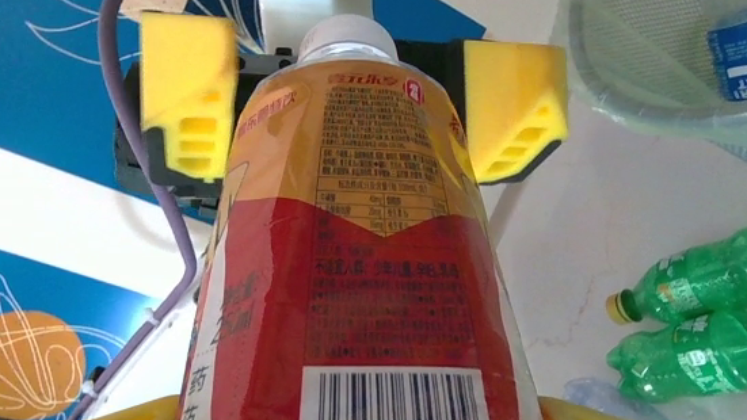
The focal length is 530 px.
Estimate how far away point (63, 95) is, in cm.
64.4
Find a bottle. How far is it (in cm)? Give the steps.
Position in the image: (743, 271)
Opposite edges: (695, 246), (708, 310)
Span in the image = sqrt((708 - 695)^2 + (310 - 246)^2) = 65 px
Real span: about 5.3 cm
Depth = focal length * real span / span in the image = 530 * 5.3 / 65 = 43.2 cm
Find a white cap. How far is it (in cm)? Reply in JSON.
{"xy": [339, 29], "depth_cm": 13.0}
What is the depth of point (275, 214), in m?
0.086
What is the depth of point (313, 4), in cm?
22.3
